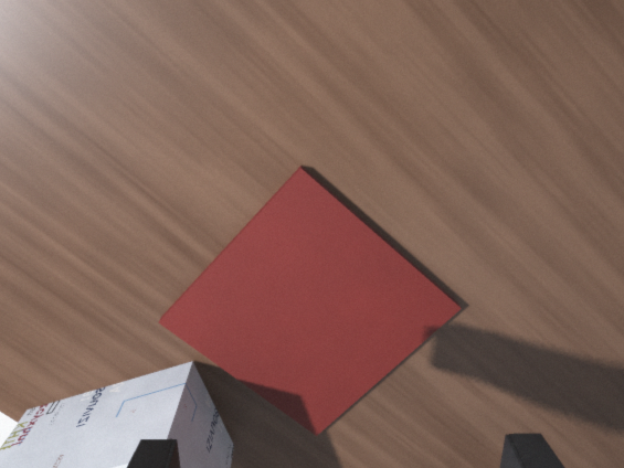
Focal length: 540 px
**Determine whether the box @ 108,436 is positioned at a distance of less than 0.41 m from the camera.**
Yes

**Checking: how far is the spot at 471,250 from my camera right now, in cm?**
22.5

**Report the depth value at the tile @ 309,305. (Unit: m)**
0.228

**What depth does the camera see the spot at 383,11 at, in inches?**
7.5

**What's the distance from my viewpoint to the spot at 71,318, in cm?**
23.5

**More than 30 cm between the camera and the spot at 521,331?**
No

